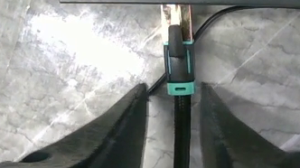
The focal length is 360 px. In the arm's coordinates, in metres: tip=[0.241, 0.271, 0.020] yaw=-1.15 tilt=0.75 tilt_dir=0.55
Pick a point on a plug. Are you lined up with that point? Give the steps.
Plug: pixel (179, 61)
Spot straight below the gripper: (172, 94)
Gap right in the picture ≈ 0.004 m
Gap up in the picture ≈ 0.015 m
Picture right, in the arm's axes = (cos(yaw), sin(yaw)) = (cos(-1.15), sin(-1.15)) = (0.408, -0.913)
Picture up, in the arm's axes = (-sin(yaw), cos(yaw)) = (0.913, 0.408)
Move = gap right * picture right + gap up * picture up = 0.004 * (0.408, -0.913) + 0.015 * (0.913, 0.408) = (0.015, 0.002) m
Goal = tip + move = (0.241, 0.271) + (0.015, 0.002) = (0.256, 0.273) m
Length of the move = sqrt(0.015^2 + 0.002^2) = 0.015 m
Lined up (within 0.02 m)? 0.015 < 0.02, so yes
